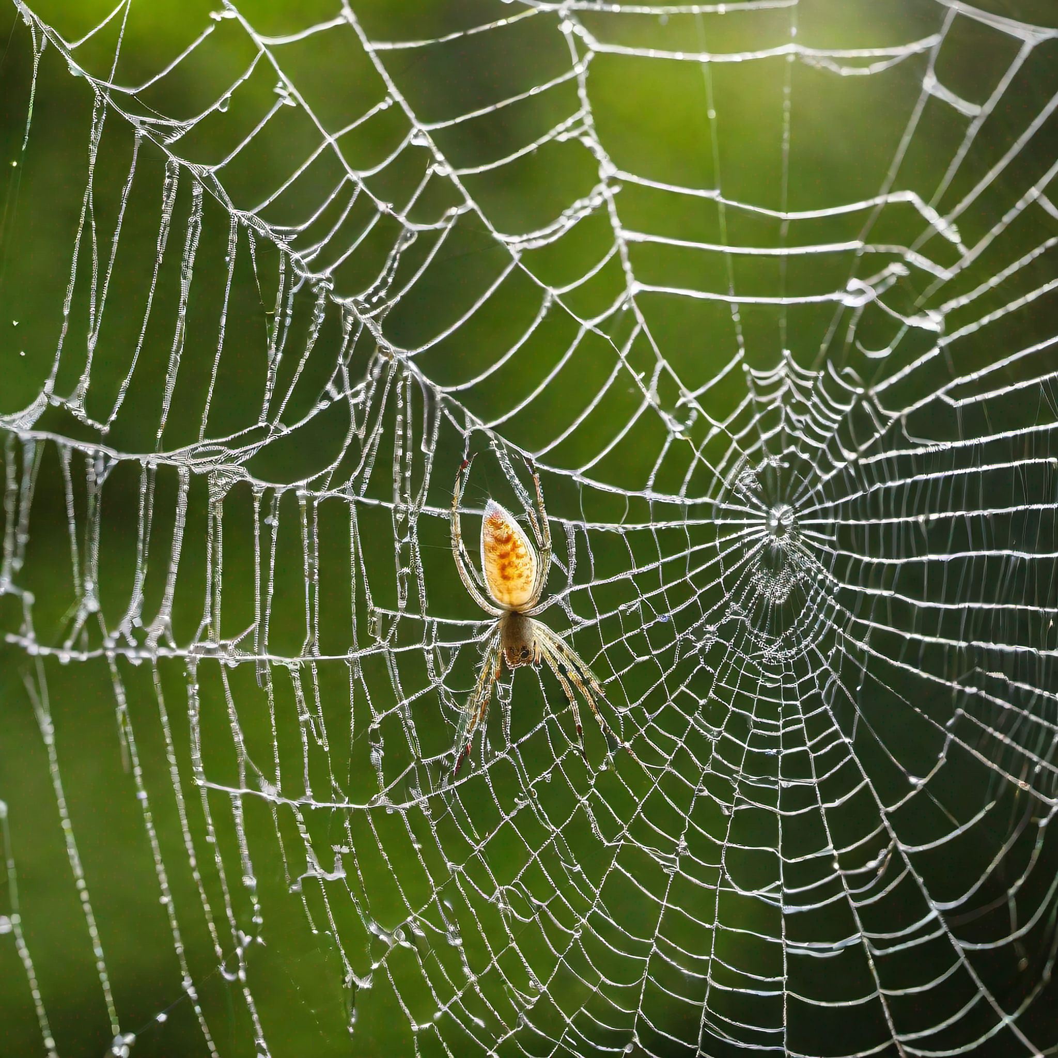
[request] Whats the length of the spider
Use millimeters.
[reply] 25
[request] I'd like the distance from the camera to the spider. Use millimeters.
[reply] 110
